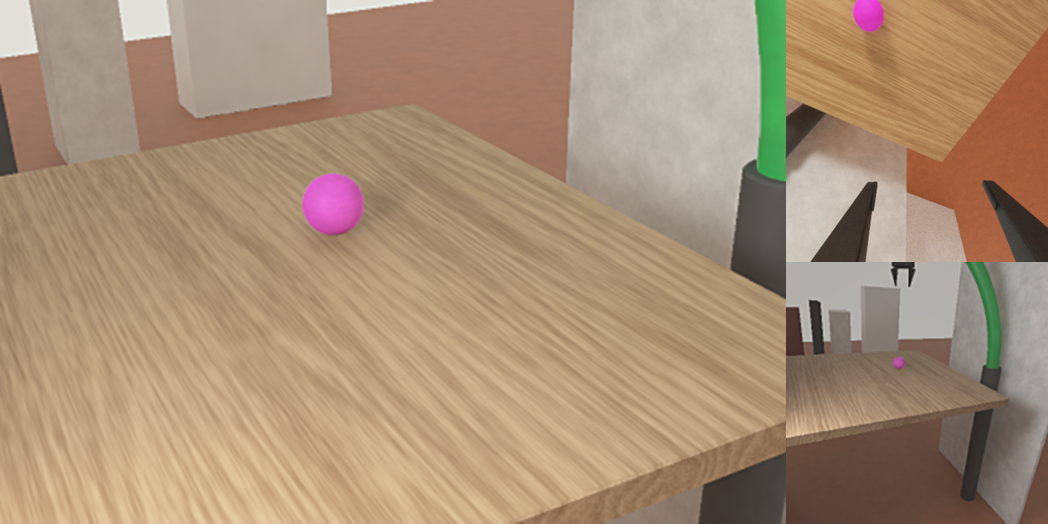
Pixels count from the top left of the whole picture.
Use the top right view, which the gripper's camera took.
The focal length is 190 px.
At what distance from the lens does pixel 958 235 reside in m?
1.675

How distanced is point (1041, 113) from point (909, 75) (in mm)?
1329

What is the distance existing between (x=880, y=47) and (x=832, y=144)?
507 millimetres

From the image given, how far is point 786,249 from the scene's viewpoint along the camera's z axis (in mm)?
410

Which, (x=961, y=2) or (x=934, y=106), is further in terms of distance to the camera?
(x=934, y=106)

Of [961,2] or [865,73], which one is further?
[865,73]

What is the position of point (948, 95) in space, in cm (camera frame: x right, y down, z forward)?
(7.6, -8.7, 46.0)

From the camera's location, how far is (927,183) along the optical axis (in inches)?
67.83

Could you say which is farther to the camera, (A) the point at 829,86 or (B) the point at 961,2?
(A) the point at 829,86

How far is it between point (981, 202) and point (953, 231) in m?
0.408

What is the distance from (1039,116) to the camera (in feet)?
4.652

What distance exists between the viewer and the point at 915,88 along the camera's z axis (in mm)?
448

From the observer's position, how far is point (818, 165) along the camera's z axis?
0.634 metres

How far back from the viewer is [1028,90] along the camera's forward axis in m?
1.314

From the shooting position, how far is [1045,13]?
386 mm

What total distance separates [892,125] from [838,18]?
0.266m

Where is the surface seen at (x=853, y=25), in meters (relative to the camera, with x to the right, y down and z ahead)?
(-0.130, -0.218, 0.373)
